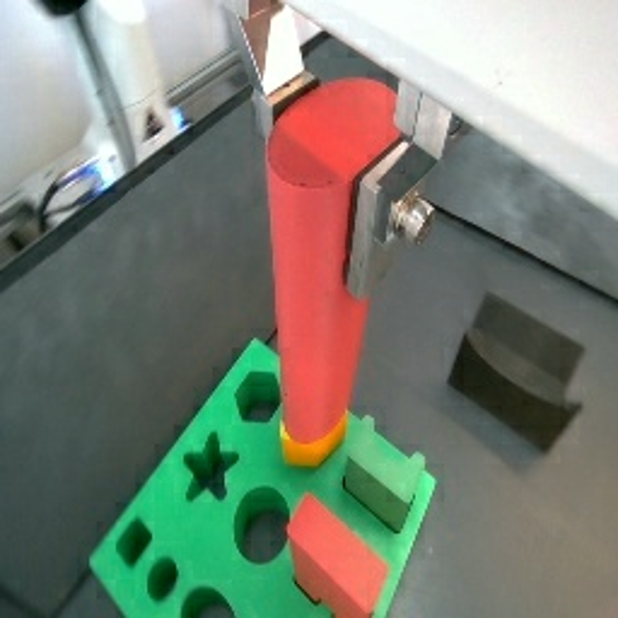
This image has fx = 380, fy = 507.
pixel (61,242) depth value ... 38.4 cm
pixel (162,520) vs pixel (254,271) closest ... pixel (162,520)
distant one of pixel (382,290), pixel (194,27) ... pixel (194,27)
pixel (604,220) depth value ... 52.0 cm
